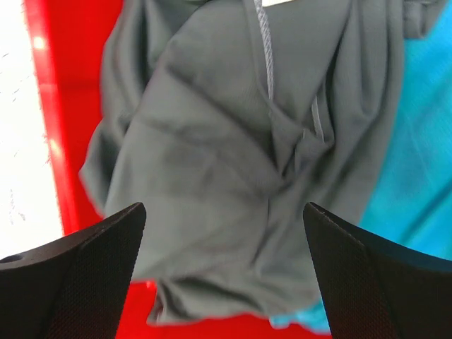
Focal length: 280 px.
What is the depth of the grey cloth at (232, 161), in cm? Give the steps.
True size ≈ 18.2 cm
Opposite edges: (85, 161), (381, 161)
Size in pixels = 381 - 85 = 296 px
Depth = focal length × true size / size in pixels = 280 × 18.2 / 296 = 17.2 cm
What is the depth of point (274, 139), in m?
0.166
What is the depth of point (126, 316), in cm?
24.9
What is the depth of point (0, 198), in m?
0.287
